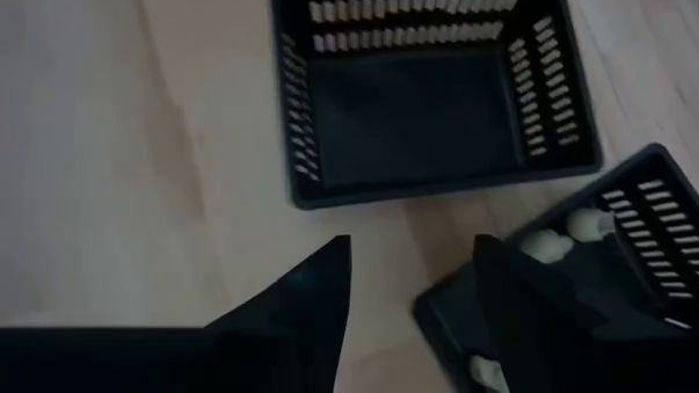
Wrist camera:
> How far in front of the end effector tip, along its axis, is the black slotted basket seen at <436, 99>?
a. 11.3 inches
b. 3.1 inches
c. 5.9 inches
c
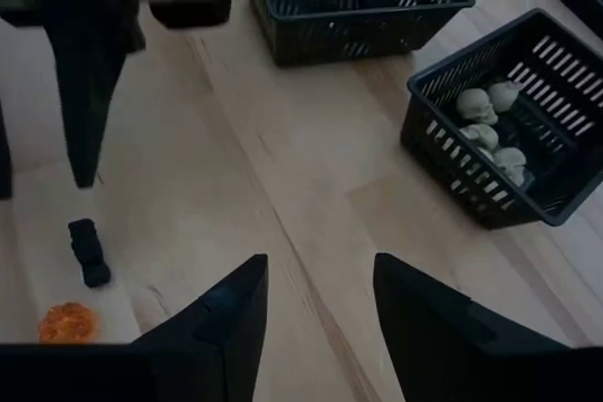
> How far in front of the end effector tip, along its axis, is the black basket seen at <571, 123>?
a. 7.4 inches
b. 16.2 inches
a
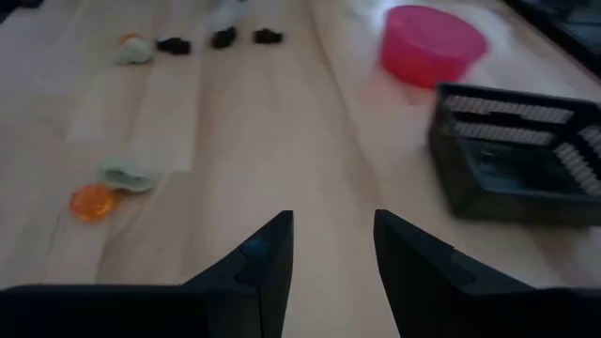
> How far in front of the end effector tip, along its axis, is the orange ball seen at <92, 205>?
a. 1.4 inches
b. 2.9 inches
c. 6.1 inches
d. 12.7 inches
b
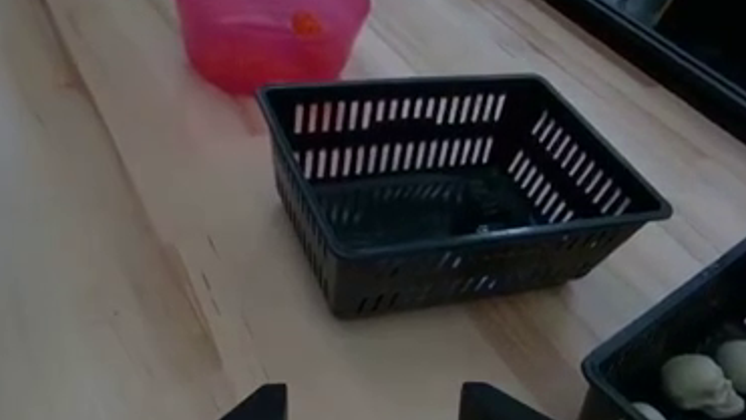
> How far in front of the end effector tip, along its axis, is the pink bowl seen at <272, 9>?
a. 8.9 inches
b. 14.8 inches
b
